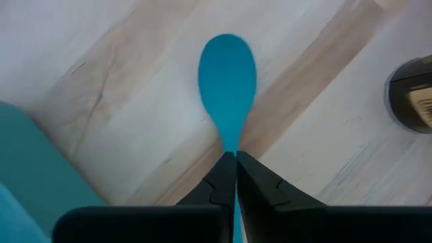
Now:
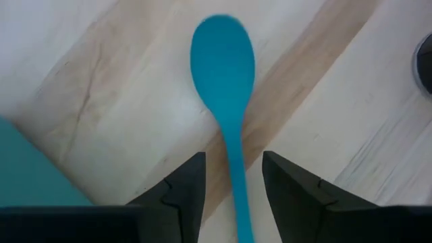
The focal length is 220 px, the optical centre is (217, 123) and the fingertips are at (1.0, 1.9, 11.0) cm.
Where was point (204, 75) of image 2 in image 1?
[210, 87]
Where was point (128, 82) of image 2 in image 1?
[139, 86]
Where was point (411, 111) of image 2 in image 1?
[392, 135]
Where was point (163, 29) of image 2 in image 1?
[175, 41]
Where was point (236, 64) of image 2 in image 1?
[240, 80]
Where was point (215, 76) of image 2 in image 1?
[220, 89]
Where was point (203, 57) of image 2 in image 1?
[211, 71]
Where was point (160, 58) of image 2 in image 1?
[171, 67]
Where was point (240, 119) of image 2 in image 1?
[239, 128]
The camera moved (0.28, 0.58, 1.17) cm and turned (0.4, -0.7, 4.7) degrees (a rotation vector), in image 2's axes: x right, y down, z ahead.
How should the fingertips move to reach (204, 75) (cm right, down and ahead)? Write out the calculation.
Match in image 1: (210, 87)
Lens distortion: small
With the camera's turn undone = (210, 87) rotated by (-0.4, 0.7, -4.7) degrees = (210, 89)
Shift in y = 89 − 75 = 14 px
Pixels from centre = 89 − 123 = -34 px
Depth = (focal length × move down − pixels from centre × move ahead) ÷ shift = (220 × 0.58 − (-34) × 1.17) ÷ 14 = (127.6 − (-39.78)) ÷ 14 = 167.38 ÷ 14 = 12.0 cm
Right of the camera = (x − centre x) × depth ÷ focal length = (204 − 217) × 12.0 ÷ 220 = -0.7 cm
Down from the camera = (y − centre y) × depth ÷ focal length = (75 − 123) × 12.0 ÷ 220 = -2.6 cm
From the fingertips = (right, down, depth) − fingertips = (-0.7, -2.6, 12.0) − (1.0, 1.9, 11.0) = (-1.7, -4.5, 1.0) cm
Would closing now pinch that exact spot? no
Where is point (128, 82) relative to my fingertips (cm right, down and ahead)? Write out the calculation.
Match in image 1: (139, 86)
Lens distortion: small
With the camera's turn undone = (139, 86) rotated by (-0.4, 0.7, -4.7) degrees = (139, 94)
Shift in y = 94 − 82 = 12 px
Pixels from centre = 94 − 123 = -29 px
Depth = (focal length × move down − pixels from centre × move ahead) ÷ shift = (220 × 0.58 − (-29) × 1.17) ÷ 12 = (127.6 − (-33.93)) ÷ 12 = 161.53 ÷ 12 = 13.5 cm
Right of the camera = (x − centre x) × depth ÷ focal length = (128 − 217) × 13.5 ÷ 220 = -5.5 cm
Down from the camera = (y − centre y) × depth ÷ focal length = (82 − 123) × 13.5 ÷ 220 = -2.5 cm
From the fingertips = (right, down, depth) − fingertips = (-5.5, -2.5, 13.5) − (1.0, 1.9, 11.0) = (-6.5, -4.4, 2.5) cm
Would closing now pinch that exact spot? no
